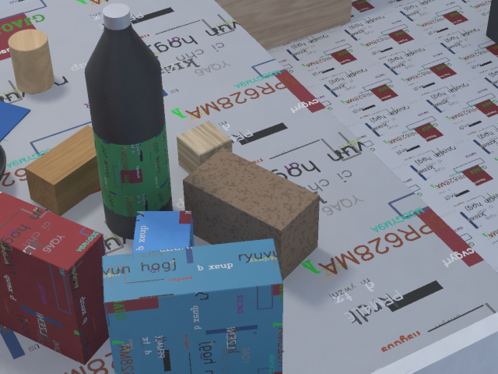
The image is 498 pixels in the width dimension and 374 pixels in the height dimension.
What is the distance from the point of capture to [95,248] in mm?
1127

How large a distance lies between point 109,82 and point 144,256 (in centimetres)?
25.5

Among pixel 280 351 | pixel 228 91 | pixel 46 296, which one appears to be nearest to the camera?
pixel 280 351

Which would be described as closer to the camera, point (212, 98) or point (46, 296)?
point (46, 296)

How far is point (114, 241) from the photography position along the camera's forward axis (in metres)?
1.343

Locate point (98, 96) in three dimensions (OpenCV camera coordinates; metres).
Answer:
(-0.171, -0.103, 1.205)

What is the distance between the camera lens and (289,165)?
144.9cm

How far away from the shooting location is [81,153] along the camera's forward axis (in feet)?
4.554

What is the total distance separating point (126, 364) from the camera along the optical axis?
103.9 centimetres

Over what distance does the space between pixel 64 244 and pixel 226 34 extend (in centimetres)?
66.7

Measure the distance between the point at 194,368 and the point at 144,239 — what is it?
22.5cm

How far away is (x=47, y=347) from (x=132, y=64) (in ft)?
1.105

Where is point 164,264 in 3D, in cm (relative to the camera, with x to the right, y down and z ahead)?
(-8.1, 7.4, 101.4)

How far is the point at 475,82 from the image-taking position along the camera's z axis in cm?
267.4

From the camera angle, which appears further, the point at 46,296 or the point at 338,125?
the point at 338,125

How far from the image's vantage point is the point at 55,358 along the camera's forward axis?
3.942 feet

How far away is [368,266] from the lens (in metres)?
1.303
